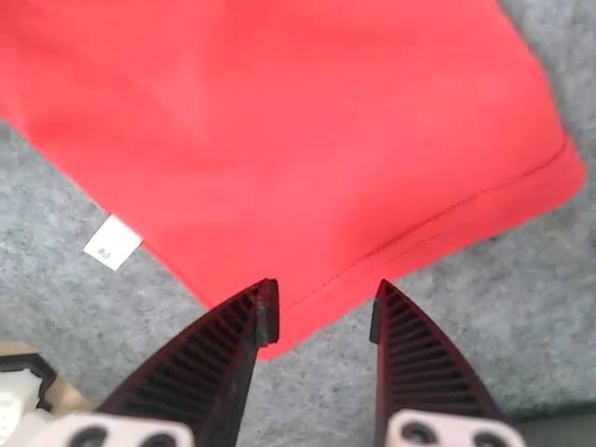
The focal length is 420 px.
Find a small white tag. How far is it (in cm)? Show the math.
Pixel: (113, 244)
Edges: (96, 231), (127, 257)
Apparent size = sqrt((127 - 96)^2 + (257 - 231)^2) = 40 px
True size ≈ 1.7 cm
Distance = focal length * true size / apparent size = 420 * 1.7 / 40 = 17.9 cm
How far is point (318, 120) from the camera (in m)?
0.16
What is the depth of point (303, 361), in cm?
20.6
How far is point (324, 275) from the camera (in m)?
0.18
